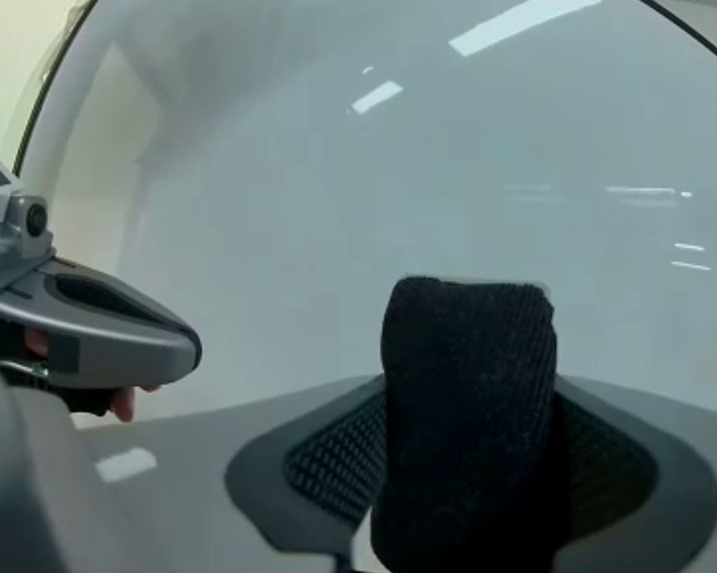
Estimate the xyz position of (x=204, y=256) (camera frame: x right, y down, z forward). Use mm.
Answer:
(-158, -25, 315)

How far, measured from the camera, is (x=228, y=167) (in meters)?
0.30

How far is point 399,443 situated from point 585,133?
1.152 ft

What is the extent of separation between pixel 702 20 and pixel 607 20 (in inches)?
46.61

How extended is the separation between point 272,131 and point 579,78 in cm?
35.9

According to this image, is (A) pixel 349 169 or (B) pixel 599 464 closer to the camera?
(B) pixel 599 464

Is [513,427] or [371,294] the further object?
[371,294]

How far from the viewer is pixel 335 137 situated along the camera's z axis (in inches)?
11.07

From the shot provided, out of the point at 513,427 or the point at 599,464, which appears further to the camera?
the point at 513,427

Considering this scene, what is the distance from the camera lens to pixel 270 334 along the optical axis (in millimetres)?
313

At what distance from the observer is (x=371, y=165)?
0.915 feet

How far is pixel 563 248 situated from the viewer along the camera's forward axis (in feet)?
0.85

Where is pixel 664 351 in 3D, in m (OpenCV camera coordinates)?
(0.373, 0.109, 0.254)

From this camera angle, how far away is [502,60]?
9.58 inches

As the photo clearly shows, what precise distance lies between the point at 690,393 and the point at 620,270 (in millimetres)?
247

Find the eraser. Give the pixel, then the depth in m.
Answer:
(468, 455), 0.089 m

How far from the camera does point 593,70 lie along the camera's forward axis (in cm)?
22.4

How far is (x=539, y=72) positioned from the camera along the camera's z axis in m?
0.24
